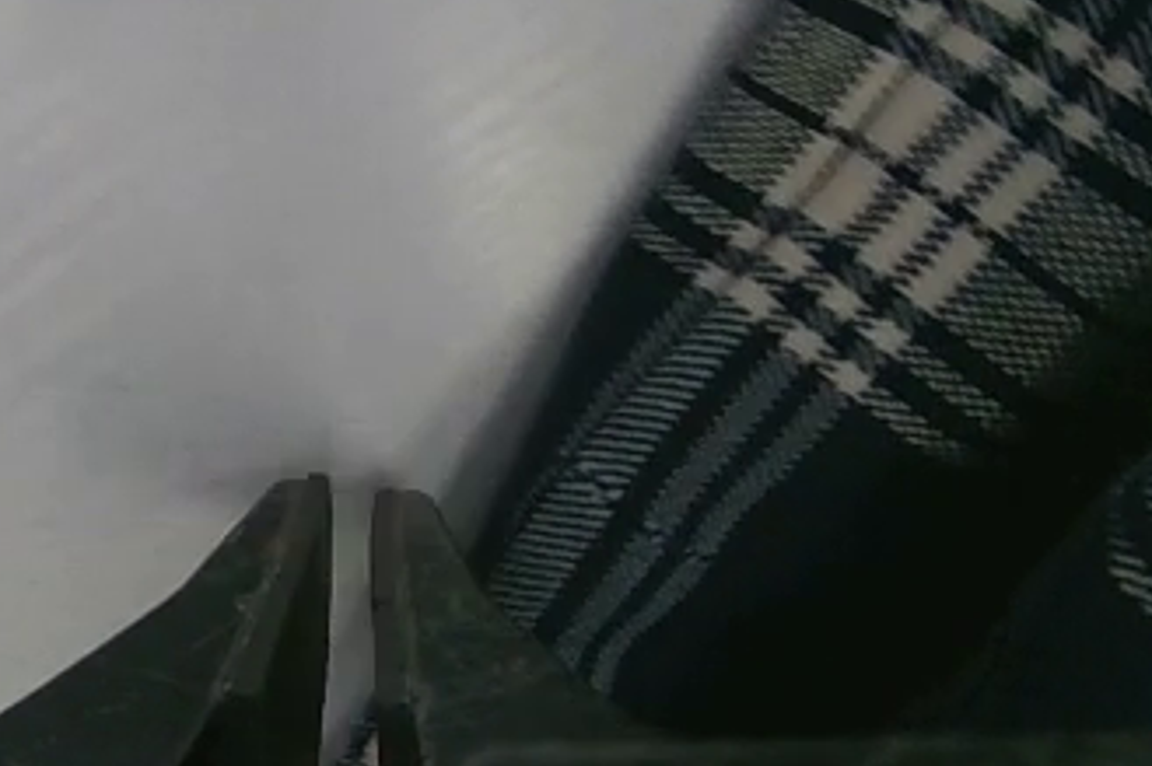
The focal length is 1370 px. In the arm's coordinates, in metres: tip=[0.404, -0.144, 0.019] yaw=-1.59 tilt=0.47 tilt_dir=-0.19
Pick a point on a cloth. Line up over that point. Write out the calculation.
Cloth: pixel (1111, 85)
Going straight down, the gripper lands at: (347, 495)
Gap right in the image ≈ 0.070 m
Gap up in the image ≈ 0.047 m
Image right, in the arm's axes = (cos(yaw), sin(yaw)) = (cos(-1.59), sin(-1.59)) = (-0.019, -1.000)
Image up, in the arm's axes = (-sin(yaw), cos(yaw)) = (1.000, -0.019)
Move = gap right * image right + gap up * image up = 0.070 * (-0.019, -1.000) + 0.047 * (1.000, -0.019) = (0.046, -0.071) m
Goal = tip + move = (0.404, -0.144) + (0.046, -0.071) = (0.450, -0.215) m
Length of the move = sqrt(0.046^2 + (-0.071)^2) = 0.085 m
Lined up before moving (within 0.02 m)? 0.085 >= 0.02, so no
